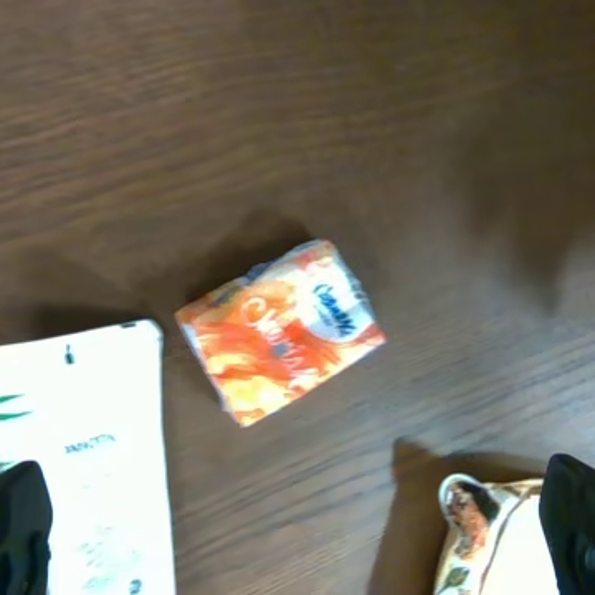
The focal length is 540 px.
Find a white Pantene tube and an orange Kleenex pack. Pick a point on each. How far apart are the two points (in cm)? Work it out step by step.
White Pantene tube: at (63, 390), depth ≈ 19.4 cm
Orange Kleenex pack: at (281, 329), depth ≈ 22.0 cm
Offset across the image ≈ 8.1 cm
Depth offset = 22.0 − 19.4 = 2.6 cm
Total distance = √(offset across the image² + depth offset²) = √(8.1² + 2.6²) = 8.5 cm
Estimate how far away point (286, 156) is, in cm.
24.1
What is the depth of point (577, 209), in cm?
29.7
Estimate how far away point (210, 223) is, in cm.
23.3
